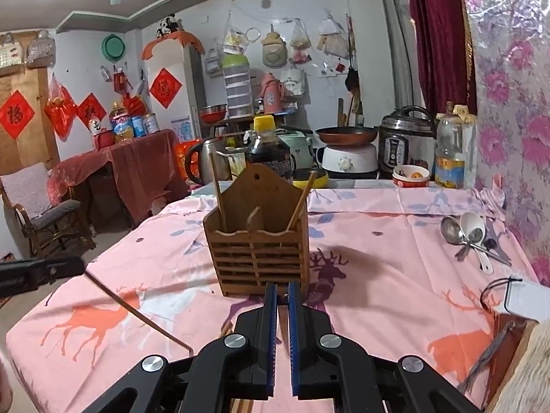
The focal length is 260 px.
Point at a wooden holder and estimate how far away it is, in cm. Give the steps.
Position in the image: (260, 254)
Edge pixels: (255, 164), (256, 294)
Span in the image = sqrt((256 - 255)^2 + (294 - 164)^2) = 130 px
Actual span ≈ 20.1 cm
Depth = focal length * actual span / span in the image = 260 * 20.1 / 130 = 40.2 cm
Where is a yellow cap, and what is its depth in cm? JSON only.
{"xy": [265, 123], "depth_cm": 38.8}
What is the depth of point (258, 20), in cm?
208.5
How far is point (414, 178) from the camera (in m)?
0.701
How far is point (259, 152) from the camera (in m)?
0.391
